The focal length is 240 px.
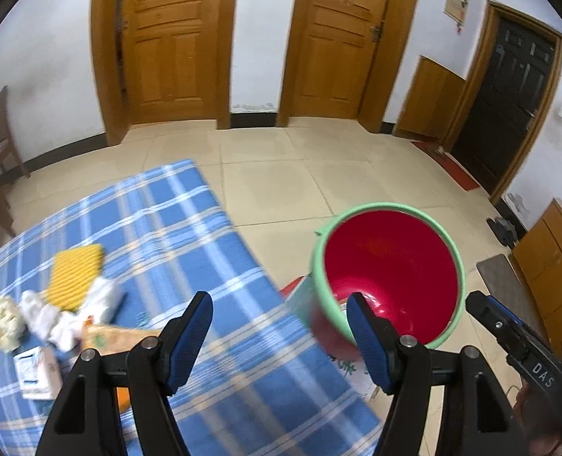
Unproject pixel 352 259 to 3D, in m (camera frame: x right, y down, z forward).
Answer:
(0.140, 0.062, 0.448)

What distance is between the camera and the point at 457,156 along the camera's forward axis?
2.037 meters

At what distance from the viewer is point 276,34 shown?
113.8cm

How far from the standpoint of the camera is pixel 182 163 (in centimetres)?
35.6

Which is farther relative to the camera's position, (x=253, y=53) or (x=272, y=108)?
(x=272, y=108)

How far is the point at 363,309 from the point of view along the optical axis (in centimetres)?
9.5

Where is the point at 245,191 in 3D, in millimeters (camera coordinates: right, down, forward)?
(-178, -184, 1160)

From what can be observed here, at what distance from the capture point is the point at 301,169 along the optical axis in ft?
4.418

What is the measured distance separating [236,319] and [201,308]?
0.371ft

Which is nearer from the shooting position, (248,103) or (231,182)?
(231,182)

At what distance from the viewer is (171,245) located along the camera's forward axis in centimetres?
24.8

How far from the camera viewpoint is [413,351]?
0.064 meters

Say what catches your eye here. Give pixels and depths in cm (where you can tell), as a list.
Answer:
- yellow ribbed sponge (77, 276)
- blue plaid cloth (193, 249): 24.8 cm
- dark door (514, 96)
- small carton (39, 371)

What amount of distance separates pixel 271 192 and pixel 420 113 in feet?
5.934

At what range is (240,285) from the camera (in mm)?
226

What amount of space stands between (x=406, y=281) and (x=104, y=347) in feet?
1.594

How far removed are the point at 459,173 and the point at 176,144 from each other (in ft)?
8.205

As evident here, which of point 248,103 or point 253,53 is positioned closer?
point 253,53
